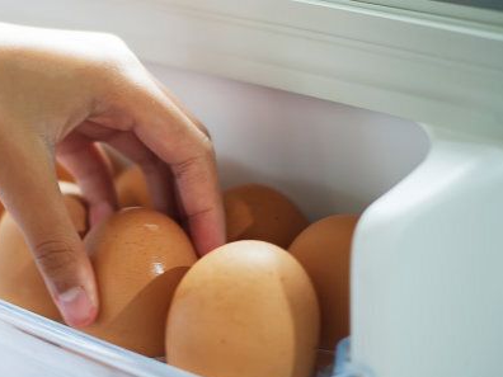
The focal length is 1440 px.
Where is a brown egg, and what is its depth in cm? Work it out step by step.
Location: (245, 319)
Edges: (172, 304), (318, 334)
Size in the image = √((318 − 172)² + (334 − 304)²) = 149 px
Real size ≈ 4.4 cm
Depth = focal length × real size / size in the image = 1440 × 4.4 / 149 = 42.5 cm
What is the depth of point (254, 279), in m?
0.426
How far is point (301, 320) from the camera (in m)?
0.426
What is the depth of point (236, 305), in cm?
42.2
